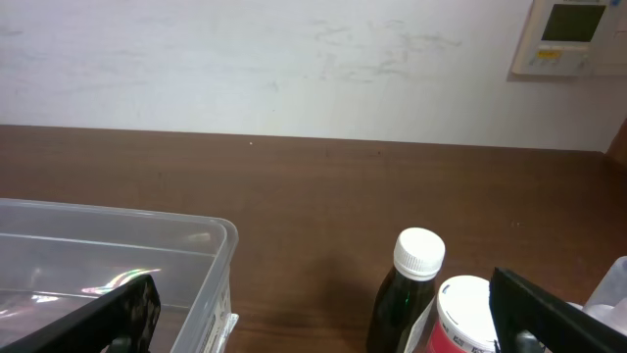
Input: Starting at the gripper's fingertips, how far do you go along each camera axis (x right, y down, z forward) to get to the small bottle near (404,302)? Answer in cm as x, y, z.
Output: 6.2, 4.9, 11.4
